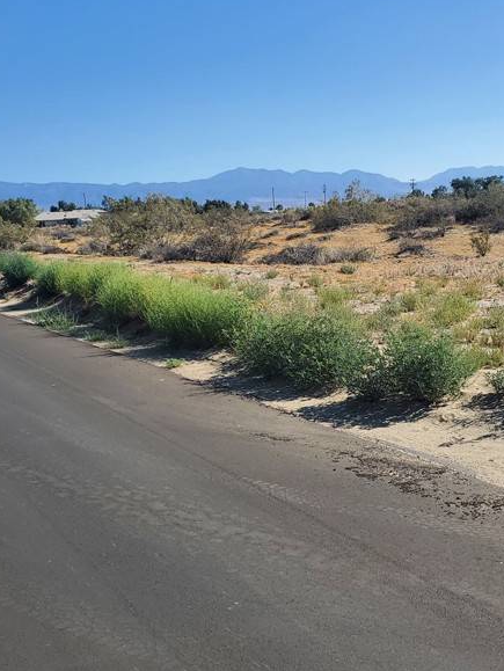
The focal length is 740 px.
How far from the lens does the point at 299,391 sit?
994cm

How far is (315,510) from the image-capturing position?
5643 millimetres

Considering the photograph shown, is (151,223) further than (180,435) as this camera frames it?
Yes

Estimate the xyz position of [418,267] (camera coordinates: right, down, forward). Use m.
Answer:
(5.76, -2.36, 25.50)

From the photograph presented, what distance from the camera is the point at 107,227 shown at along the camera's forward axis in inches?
1672

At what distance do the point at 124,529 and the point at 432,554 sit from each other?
219 centimetres

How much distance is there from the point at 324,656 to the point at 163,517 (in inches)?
87.3

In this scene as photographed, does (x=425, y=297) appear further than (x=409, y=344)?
Yes

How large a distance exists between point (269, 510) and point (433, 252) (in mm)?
26179

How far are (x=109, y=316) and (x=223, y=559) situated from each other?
13.1 m

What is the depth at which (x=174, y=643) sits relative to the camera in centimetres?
380

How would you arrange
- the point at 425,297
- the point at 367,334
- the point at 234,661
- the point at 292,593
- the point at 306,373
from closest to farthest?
the point at 234,661 < the point at 292,593 < the point at 306,373 < the point at 367,334 < the point at 425,297

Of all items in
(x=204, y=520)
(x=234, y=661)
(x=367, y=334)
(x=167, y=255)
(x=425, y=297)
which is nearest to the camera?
(x=234, y=661)

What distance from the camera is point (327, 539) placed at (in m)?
5.09

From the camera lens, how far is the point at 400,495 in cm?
594

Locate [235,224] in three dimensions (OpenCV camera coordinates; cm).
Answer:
(-78, -538, 3568)

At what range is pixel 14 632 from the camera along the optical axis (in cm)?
399

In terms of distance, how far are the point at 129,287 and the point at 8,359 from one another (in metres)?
4.53

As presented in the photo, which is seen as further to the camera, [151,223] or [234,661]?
[151,223]

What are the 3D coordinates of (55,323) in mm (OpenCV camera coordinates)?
(-4789, -282, 17921)

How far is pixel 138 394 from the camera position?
10.2m

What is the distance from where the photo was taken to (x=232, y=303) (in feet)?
44.1

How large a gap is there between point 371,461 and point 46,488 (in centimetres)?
292
